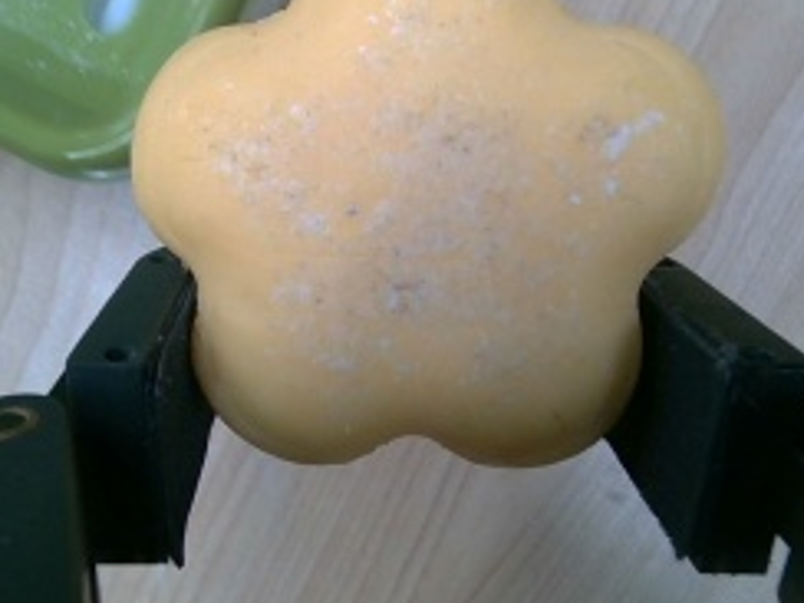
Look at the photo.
### need width of the flower-shaped orange soap at (430, 156)
In mm, please. Number only.
53

### Which is at a greater distance from the camera, the green soap dish at (8, 1) or the flower-shaped orange soap at (430, 156)?
green soap dish

